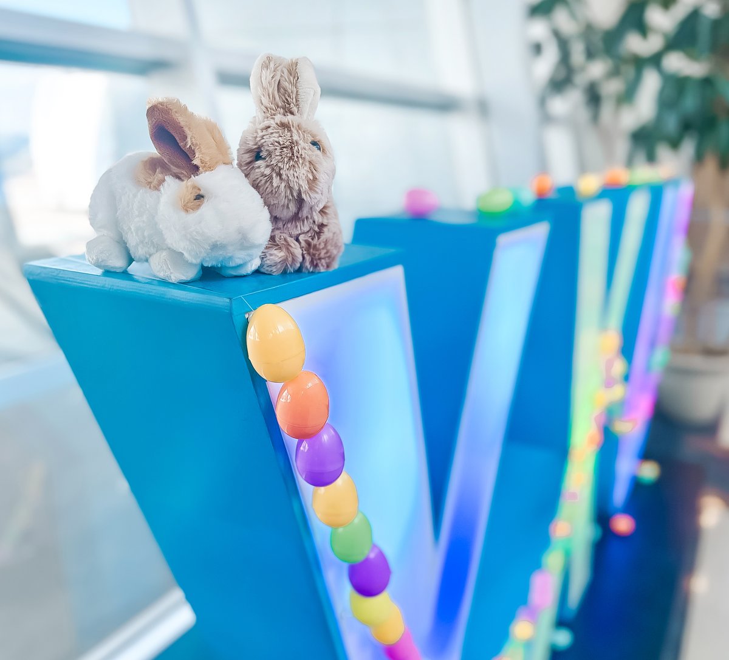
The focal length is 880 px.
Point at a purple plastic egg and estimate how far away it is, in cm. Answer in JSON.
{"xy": [321, 457], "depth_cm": 72.0}
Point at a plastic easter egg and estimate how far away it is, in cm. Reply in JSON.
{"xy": [274, 344], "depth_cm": 66.7}
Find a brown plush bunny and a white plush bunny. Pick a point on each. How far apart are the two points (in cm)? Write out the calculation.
Brown plush bunny: pixel (290, 168), depth ≈ 74.7 cm
White plush bunny: pixel (178, 203), depth ≈ 71.2 cm
Offset in the image plane ≈ 9.4 cm
Depth offset = 74.7 − 71.2 = 3.5 cm
Straight-line distance = √(offset in the image plane² + depth offset²) = √(9.4² + 3.5²) = 10.0 cm
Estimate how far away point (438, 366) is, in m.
1.132
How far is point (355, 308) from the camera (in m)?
0.810
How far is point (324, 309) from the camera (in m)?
0.769
